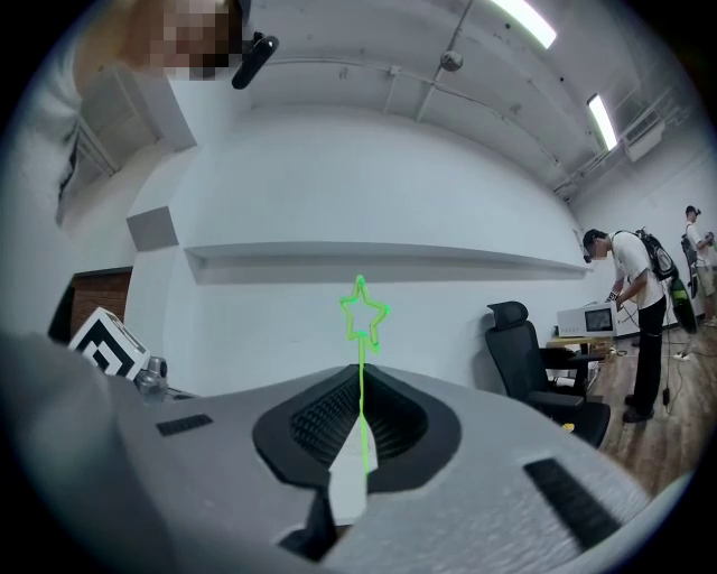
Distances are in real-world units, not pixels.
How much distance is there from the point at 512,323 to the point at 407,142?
1.621 metres

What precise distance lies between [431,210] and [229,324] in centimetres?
133.1

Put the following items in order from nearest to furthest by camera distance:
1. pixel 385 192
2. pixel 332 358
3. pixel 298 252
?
pixel 332 358
pixel 298 252
pixel 385 192

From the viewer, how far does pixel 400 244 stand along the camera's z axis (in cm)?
86.1

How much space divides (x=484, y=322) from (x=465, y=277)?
1.109 feet

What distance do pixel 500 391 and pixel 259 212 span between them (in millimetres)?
1875

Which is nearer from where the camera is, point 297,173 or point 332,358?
point 332,358

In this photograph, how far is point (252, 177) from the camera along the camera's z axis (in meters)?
0.820

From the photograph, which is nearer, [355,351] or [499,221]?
[355,351]

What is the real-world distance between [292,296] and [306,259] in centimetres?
21.8

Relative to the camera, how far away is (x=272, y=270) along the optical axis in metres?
0.855

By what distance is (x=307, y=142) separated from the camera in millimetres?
990

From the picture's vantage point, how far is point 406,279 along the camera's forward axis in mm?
975

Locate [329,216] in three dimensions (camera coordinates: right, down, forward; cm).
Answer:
(-15.6, -33.3, 81.8)

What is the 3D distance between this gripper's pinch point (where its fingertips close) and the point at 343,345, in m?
0.748

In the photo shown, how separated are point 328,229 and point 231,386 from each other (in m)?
0.928

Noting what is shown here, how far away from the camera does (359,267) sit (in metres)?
0.947

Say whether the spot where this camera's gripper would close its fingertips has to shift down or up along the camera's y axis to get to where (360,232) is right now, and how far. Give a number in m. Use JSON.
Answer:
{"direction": "up", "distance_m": 0.301}

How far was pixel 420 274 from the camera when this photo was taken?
39.55 inches

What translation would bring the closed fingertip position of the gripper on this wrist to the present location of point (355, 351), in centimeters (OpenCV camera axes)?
(-1.7, 29.1, 69.7)

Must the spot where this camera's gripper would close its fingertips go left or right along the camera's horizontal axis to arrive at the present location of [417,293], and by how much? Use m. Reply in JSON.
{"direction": "right", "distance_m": 0.340}

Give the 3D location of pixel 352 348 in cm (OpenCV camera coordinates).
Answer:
(-4.1, 32.7, 80.7)

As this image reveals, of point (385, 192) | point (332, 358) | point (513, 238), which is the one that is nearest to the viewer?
point (332, 358)

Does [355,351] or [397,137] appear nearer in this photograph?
[355,351]

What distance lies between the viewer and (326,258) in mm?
930

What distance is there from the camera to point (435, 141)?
4.350ft

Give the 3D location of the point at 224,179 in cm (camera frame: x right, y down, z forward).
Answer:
(-84.7, -63.9, 78.7)
